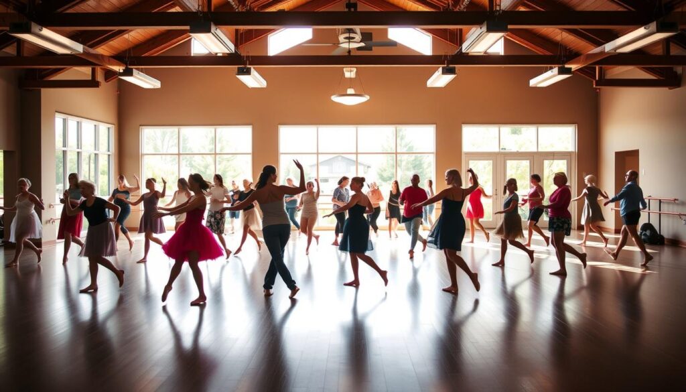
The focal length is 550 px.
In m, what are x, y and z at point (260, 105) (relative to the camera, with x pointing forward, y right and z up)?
(15.75, -2.36, 2.61)

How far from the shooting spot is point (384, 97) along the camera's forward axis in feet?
51.7

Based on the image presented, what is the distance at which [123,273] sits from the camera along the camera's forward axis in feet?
24.0

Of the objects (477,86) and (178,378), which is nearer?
(178,378)

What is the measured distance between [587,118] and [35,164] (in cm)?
1438

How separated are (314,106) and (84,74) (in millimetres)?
6074

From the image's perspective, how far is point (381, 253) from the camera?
10.6 metres

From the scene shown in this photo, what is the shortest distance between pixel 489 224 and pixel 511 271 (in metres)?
7.93

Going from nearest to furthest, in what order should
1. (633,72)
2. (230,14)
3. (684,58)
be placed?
1. (230,14)
2. (684,58)
3. (633,72)

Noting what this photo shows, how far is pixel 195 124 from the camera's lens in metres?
15.8

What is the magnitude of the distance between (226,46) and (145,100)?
828 cm

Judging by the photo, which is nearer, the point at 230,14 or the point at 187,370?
the point at 187,370

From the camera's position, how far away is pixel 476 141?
15922 millimetres

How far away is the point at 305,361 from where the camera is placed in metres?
4.08

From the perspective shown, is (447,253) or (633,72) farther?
(633,72)

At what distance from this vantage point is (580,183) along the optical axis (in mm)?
15867

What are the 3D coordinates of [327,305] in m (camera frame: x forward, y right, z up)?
(5.96, -0.16, -1.20)

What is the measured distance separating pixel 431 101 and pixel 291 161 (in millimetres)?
4443

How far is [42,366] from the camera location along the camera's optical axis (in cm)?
399

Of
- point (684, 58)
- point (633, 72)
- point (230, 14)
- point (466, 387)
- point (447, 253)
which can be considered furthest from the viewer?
point (633, 72)

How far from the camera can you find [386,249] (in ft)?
36.8

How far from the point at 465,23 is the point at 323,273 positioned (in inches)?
168

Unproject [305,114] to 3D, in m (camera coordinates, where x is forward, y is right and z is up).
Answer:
(15.77, -1.09, 2.34)
